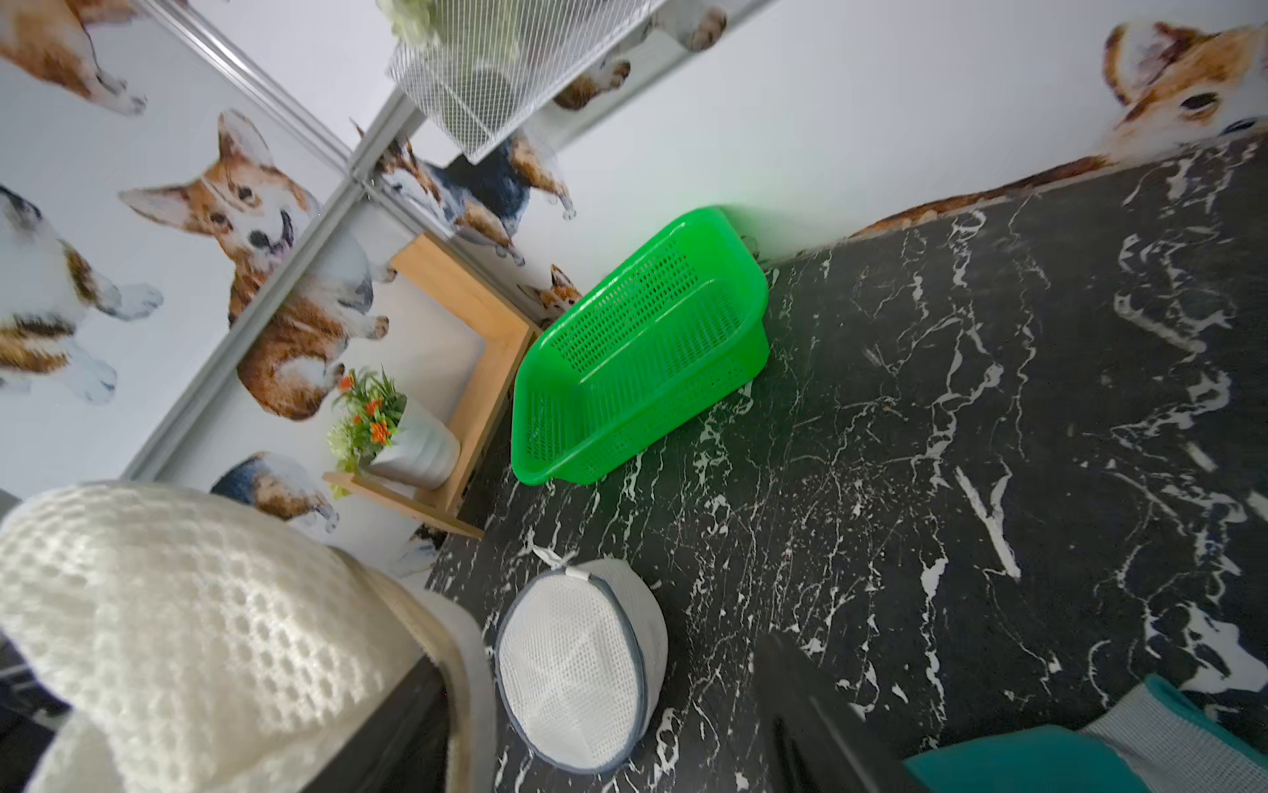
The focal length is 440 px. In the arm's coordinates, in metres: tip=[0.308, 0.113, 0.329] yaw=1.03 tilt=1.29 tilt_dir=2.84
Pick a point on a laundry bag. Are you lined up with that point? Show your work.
Laundry bag: at (583, 640)
Spot straight below the gripper: (932, 779)
Error right in the picture ≈ -0.220 m
Error up in the picture ≈ 0.092 m
Picture right, in the arm's axes = (cos(yaw), sin(yaw)) = (cos(1.03), sin(1.03)) = (0.515, 0.857)
Picture up, in the arm's axes = (-sin(yaw), cos(yaw)) = (-0.857, 0.515)
Move = error right × picture right + error up × picture up = -0.220 × (0.515, 0.857) + 0.092 × (-0.857, 0.515) = (-0.192, -0.141) m
New position = tip + move = (0.308, 0.113) + (-0.192, -0.141) = (0.116, -0.028) m
Length of the move = √((-0.192)² + (-0.141)²) = 0.238 m
Lined up (within 0.02 m)? 0.238 ≥ 0.02, so no
